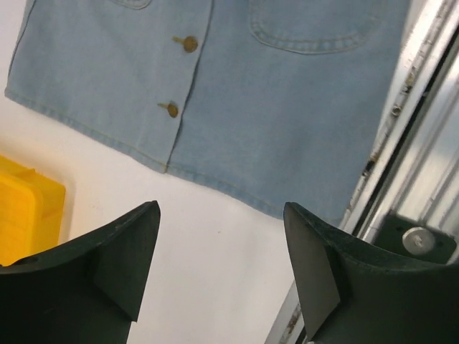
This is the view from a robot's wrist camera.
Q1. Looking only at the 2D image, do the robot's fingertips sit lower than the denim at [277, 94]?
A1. Yes

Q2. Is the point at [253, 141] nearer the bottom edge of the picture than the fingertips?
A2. No

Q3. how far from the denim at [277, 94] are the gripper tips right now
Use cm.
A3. Approx. 18.1 centimeters

